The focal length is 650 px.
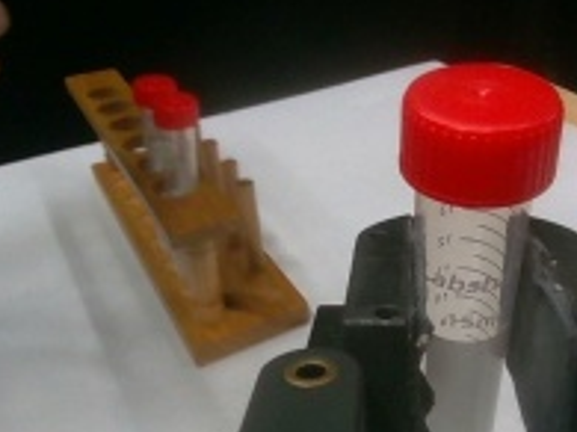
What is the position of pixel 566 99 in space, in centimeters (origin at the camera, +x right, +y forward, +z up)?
(29.3, 64.6, 12.5)

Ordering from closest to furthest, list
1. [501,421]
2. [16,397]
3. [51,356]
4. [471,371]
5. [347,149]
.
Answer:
[471,371], [501,421], [16,397], [51,356], [347,149]

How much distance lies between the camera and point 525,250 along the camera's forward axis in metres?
0.08

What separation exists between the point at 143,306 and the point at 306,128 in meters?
0.26

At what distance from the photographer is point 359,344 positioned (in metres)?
0.07

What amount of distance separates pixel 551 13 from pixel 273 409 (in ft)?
5.73

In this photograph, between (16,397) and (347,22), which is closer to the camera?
(16,397)

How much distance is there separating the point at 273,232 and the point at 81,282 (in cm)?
12.4

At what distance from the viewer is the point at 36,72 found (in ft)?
3.75

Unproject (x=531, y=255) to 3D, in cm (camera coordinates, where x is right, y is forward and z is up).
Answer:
(3.2, 8.0, -0.5)

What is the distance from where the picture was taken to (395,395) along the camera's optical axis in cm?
6.8

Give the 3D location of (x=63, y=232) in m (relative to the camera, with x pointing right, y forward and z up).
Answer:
(-0.153, 0.480, -0.012)

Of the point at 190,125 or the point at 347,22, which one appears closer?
the point at 190,125

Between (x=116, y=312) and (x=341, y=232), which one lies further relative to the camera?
(x=341, y=232)

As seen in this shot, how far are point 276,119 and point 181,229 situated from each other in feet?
1.05

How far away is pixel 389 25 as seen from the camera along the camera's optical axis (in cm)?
140.9

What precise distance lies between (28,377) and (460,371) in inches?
12.68

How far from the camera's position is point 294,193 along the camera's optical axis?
0.49m

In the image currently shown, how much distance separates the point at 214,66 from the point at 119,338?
0.96m

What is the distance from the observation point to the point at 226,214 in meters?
0.32

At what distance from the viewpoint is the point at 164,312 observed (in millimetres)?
394

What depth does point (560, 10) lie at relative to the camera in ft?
5.12

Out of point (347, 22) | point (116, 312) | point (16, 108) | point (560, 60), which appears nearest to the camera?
point (116, 312)
